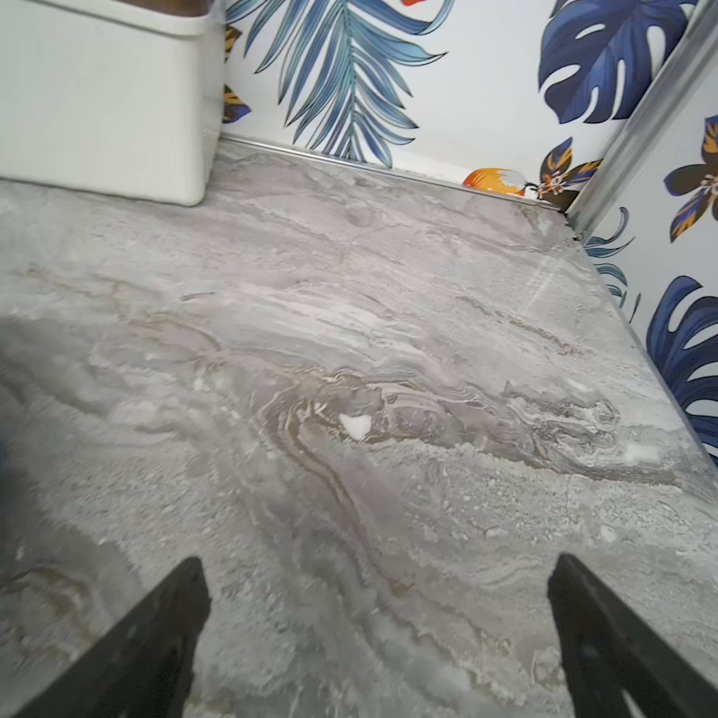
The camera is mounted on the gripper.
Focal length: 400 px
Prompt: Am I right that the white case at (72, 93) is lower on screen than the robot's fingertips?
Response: No.

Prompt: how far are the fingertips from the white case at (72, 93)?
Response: 33.9 cm.

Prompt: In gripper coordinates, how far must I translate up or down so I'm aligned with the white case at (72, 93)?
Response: 11.2 cm up.

